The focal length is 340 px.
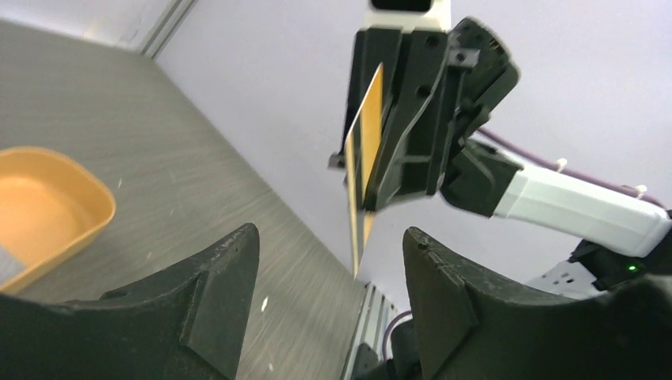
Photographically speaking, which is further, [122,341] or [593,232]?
[593,232]

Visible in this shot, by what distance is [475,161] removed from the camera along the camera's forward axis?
0.30 meters

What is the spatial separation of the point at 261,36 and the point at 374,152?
2.097 feet

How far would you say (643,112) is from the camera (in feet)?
1.91

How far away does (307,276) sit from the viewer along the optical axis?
0.60m

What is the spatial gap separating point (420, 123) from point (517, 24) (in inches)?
21.12

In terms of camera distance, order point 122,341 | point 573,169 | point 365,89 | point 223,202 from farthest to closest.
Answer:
point 573,169 > point 223,202 > point 365,89 > point 122,341

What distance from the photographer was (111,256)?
351 mm

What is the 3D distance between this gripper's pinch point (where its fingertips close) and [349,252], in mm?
609

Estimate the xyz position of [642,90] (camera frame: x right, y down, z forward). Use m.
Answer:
(0.523, -0.174, 0.578)

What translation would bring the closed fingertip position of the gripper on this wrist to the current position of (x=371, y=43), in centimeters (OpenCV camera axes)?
(2.4, -10.6, 5.4)

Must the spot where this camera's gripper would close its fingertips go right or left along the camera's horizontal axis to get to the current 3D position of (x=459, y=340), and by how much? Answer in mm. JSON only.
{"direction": "right", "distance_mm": 30}

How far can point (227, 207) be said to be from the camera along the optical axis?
22.30 inches

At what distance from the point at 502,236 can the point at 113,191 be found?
26.33 inches

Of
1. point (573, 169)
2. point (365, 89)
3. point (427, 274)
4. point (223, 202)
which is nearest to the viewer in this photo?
point (427, 274)

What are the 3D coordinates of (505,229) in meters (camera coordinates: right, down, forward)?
(0.338, 0.075, 0.677)

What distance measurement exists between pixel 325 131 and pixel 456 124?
44.4 cm

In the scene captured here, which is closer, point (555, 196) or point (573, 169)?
point (555, 196)

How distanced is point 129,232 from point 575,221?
47.6 cm

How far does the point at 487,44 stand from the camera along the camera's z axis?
0.879 feet

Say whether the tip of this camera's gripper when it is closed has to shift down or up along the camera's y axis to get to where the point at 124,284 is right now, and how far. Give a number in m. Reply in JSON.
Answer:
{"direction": "down", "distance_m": 0.075}

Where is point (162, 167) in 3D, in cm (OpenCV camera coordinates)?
(-26.0, -3.7, 51.0)

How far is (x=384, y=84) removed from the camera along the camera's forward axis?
196mm

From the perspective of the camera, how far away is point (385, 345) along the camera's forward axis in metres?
0.63

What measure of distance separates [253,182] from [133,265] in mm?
351

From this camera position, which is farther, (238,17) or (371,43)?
(238,17)

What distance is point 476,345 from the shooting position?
67 millimetres
